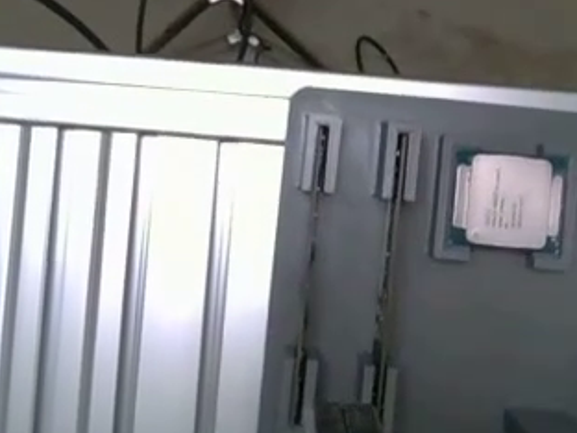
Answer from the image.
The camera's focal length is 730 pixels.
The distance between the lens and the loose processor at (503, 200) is 13.2 inches.
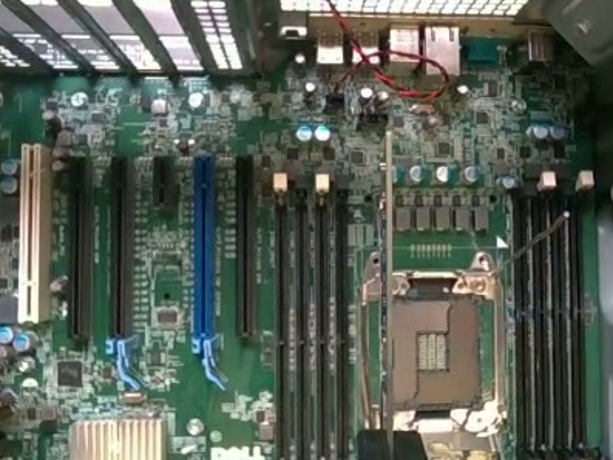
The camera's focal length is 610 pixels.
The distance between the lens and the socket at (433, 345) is 12.4 inches.
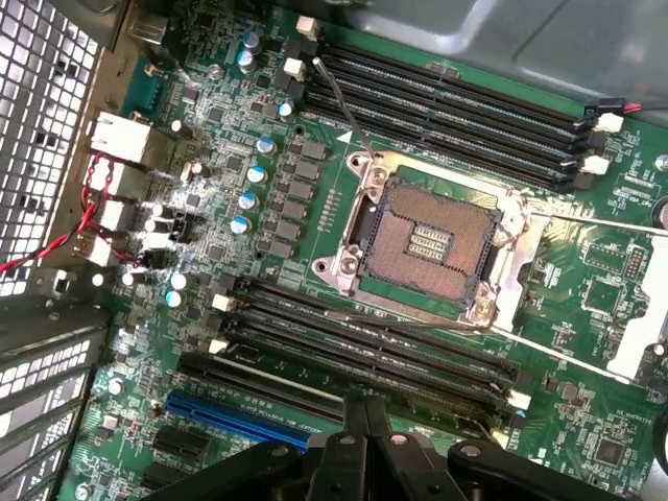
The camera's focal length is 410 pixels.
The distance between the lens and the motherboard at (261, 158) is 8.2 inches.
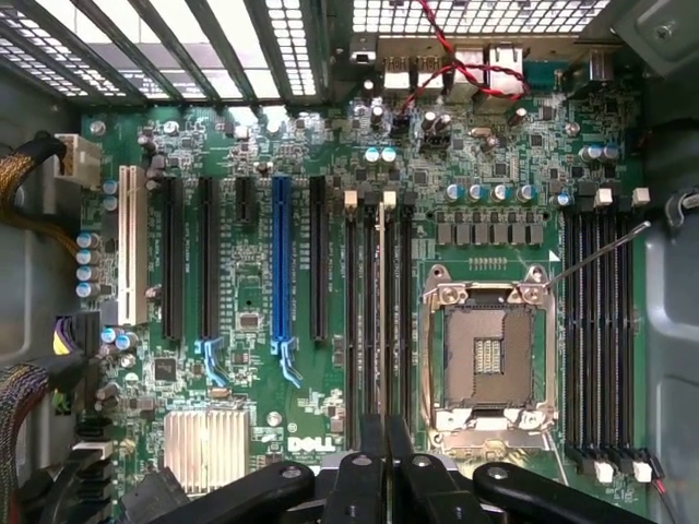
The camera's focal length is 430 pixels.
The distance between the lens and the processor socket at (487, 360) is 9.6 inches.
